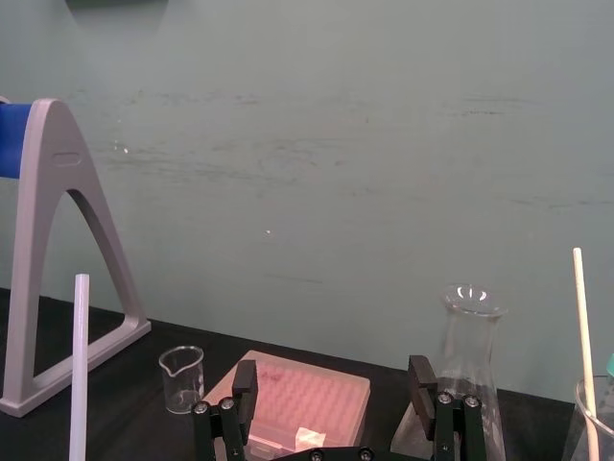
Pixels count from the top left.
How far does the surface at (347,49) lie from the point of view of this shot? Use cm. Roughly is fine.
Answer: 59 centimeters
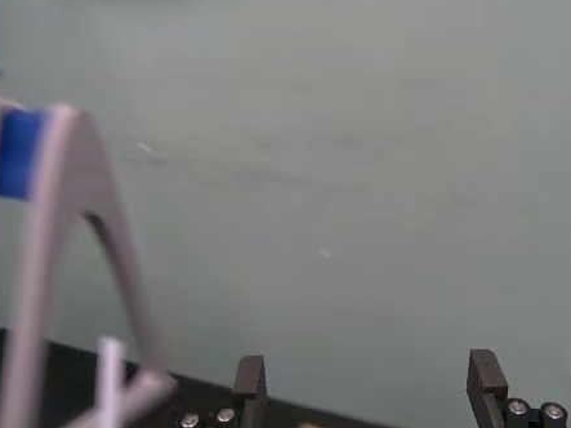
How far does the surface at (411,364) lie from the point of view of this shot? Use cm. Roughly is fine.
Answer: 71 centimeters
